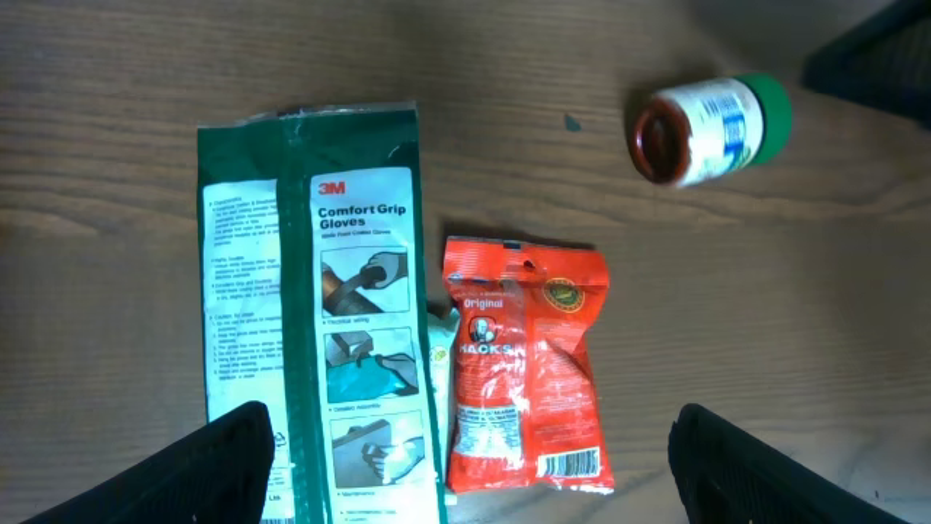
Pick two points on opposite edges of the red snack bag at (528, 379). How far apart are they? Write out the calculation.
True span ≈ 15.3 cm
Edge pixels: (525, 243), (531, 483)
Span in the image = √((531 − 525)² + (483 − 243)²) = 240 px
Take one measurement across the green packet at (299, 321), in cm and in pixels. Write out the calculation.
True span ≈ 13.1 cm
Edge pixels: (204, 328), (424, 312)
Span in the image = √((424 − 204)² + (328 − 312)²) = 221 px
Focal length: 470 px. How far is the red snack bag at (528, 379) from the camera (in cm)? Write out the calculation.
Depth = focal length × true span / span in the image = 470 × 15.3 / 240 = 30.0 cm
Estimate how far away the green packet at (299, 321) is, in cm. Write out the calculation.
Depth = focal length × true span / span in the image = 470 × 13.1 / 221 = 27.9 cm
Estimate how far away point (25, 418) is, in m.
0.266
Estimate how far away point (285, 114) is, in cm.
31.0
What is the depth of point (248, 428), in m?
0.091
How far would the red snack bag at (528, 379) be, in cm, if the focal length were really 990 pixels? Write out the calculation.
Depth = focal length × true span / span in the image = 990 × 15.3 / 240 = 63.1 cm
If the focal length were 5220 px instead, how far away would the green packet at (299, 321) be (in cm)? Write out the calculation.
Depth = focal length × true span / span in the image = 5220 × 13.1 / 221 = 309.4 cm
